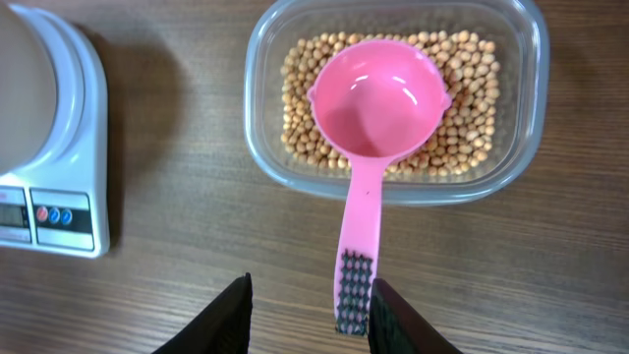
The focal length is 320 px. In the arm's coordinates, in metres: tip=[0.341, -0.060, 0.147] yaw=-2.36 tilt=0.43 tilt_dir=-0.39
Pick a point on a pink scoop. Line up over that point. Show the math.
Pink scoop: pixel (378, 97)
Where the gripper would land: (336, 237)
Offset right in the picture ≈ 0.022 m
Offset up in the picture ≈ 0.080 m
Picture right, in the arm's axes = (cos(yaw), sin(yaw)) = (cos(-2.36), sin(-2.36)) = (-0.710, -0.704)
Picture up, in the arm's axes = (-sin(yaw), cos(yaw)) = (0.704, -0.710)
Move = offset right × picture right + offset up × picture up = 0.022 × (-0.710, -0.704) + 0.080 × (0.704, -0.710) = (0.041, -0.072) m
Goal = tip + move = (0.341, -0.060) + (0.041, -0.072) = (0.382, -0.132) m
Distance to move = √(0.041² + (-0.072)²) = 0.083 m
Lined up to begin with (within 0.02 m)? 0.083 ≥ 0.02, so no
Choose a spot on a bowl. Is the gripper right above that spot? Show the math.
Bowl: pixel (505, 21)
Where the gripper would land: (336, 237)
Offset right in the picture ≈ 0.087 m
Offset up in the picture ≈ 0.114 m
Picture right, in the arm's axes = (cos(yaw), sin(yaw)) = (cos(-2.36), sin(-2.36)) = (-0.710, -0.704)
Picture up, in the arm's axes = (-sin(yaw), cos(yaw)) = (0.704, -0.710)
Move = offset right × picture right + offset up × picture up = 0.087 × (-0.710, -0.704) + 0.114 × (0.704, -0.710) = (0.018, -0.142) m
Goal = tip + move = (0.341, -0.060) + (0.018, -0.142) = (0.359, -0.202) m
Distance to move = √(0.018² + (-0.142)²) = 0.143 m
Lined up (within 0.02 m)? 0.143 ≥ 0.02, so no
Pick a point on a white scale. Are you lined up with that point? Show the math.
White scale: pixel (53, 191)
Where the gripper would land: (336, 237)
Offset right in the picture ≈ -0.264 m
Offset up in the picture ≈ 0.012 m
Picture right, in the arm's axes = (cos(yaw), sin(yaw)) = (cos(-2.36), sin(-2.36)) = (-0.710, -0.704)
Picture up, in the arm's axes = (-sin(yaw), cos(yaw)) = (0.704, -0.710)
Move = offset right × picture right + offset up × picture up = -0.264 × (-0.710, -0.704) + 0.012 × (0.704, -0.710) = (0.196, 0.177) m
Goal = tip + move = (0.341, -0.060) + (0.196, 0.177) = (0.537, 0.117) m
Distance to move = √(0.196² + 0.177²) = 0.264 m
Lined up (within 0.02 m)? 0.264 ≥ 0.02, so no
